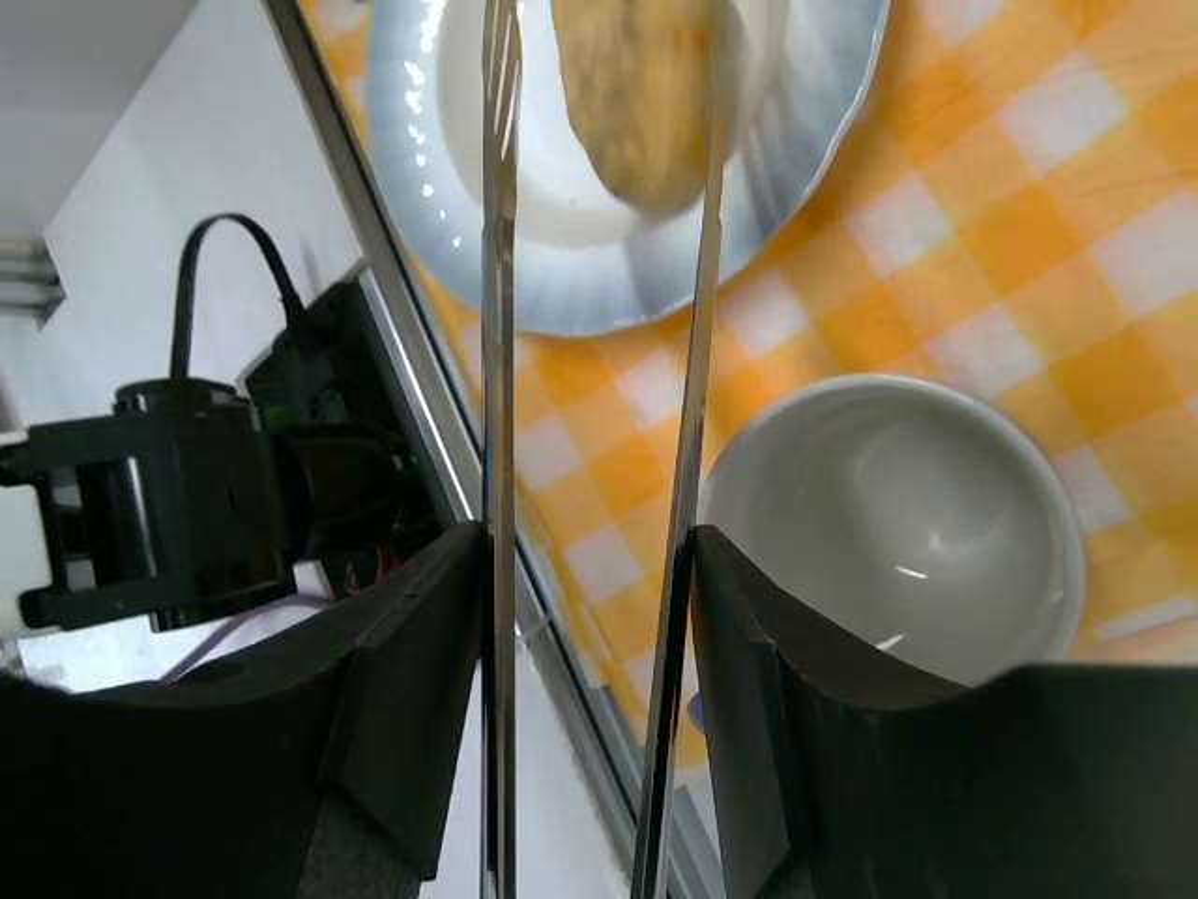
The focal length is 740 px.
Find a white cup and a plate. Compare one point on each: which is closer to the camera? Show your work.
White cup: pixel (888, 497), depth ≈ 22.2 cm
Plate: pixel (601, 270), depth ≈ 26.0 cm
Compare the depths: 22.2 < 26.0
Closer: white cup
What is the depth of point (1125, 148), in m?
0.20
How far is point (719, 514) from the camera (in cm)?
17.6
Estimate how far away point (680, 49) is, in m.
0.22
